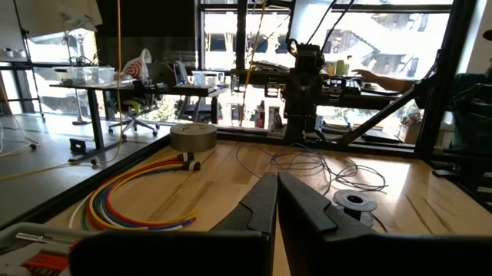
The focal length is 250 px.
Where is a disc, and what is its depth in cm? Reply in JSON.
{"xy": [352, 199], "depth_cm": 42.2}
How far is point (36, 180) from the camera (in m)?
2.181
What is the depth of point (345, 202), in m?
0.404
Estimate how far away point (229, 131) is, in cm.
85.6
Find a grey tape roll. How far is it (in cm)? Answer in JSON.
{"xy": [194, 136], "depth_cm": 67.5}
